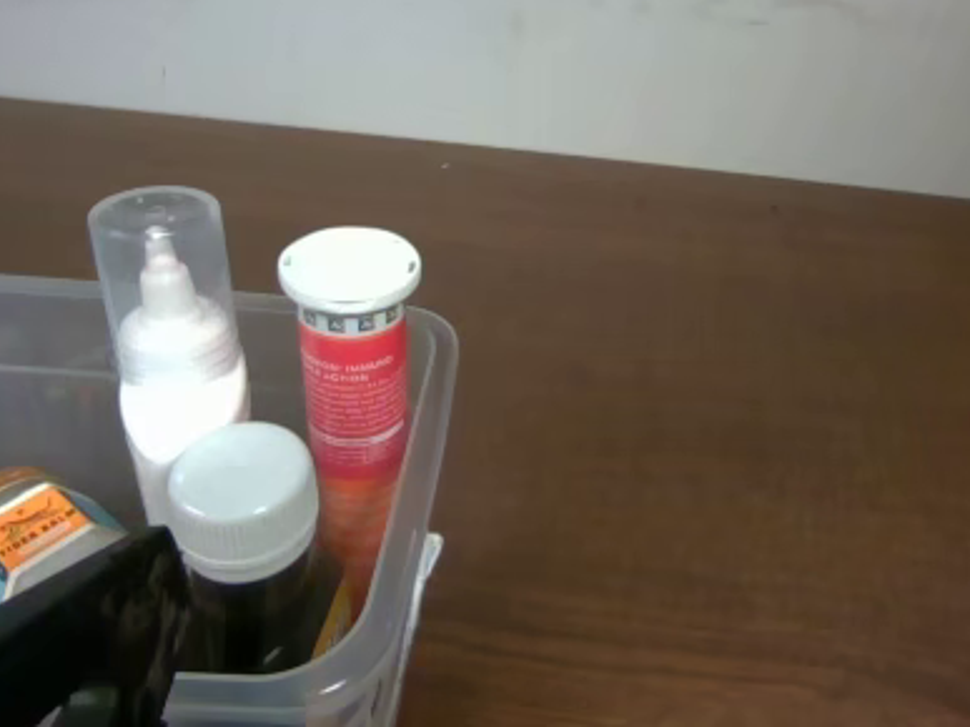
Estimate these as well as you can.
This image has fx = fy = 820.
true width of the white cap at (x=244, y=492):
0.029 metres
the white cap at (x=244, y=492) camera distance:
0.170 metres
